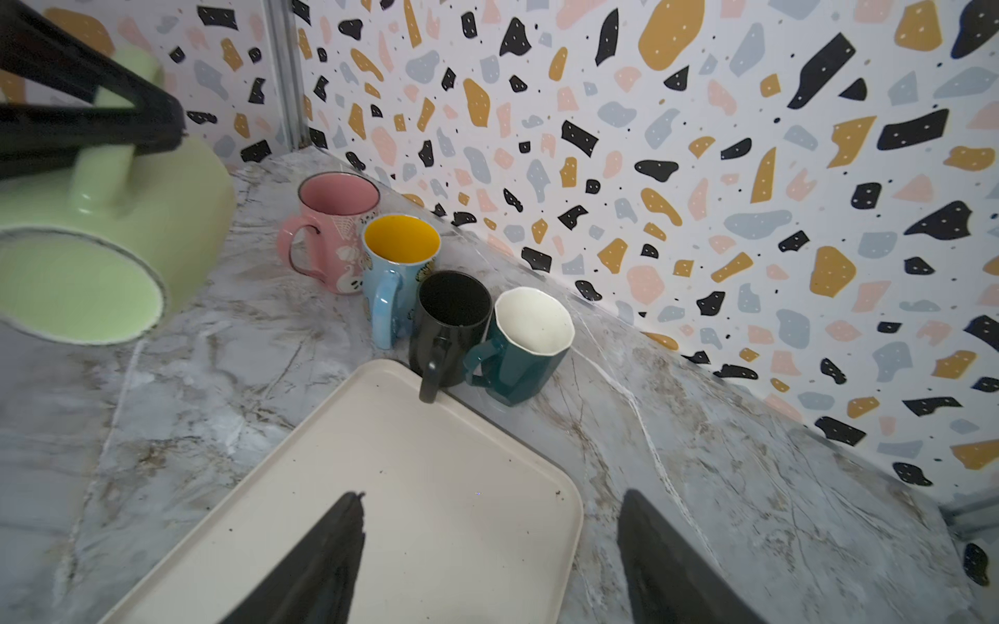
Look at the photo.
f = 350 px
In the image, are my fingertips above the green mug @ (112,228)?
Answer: No.
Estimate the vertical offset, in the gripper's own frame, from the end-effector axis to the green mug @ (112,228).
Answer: 2.0 in up.
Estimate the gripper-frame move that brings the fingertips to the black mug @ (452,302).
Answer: 1.6 in left, 3.5 in down, 12.0 in forward.
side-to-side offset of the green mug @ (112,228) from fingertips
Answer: 6.0 in left.
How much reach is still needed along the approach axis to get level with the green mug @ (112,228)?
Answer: 3.2 in.
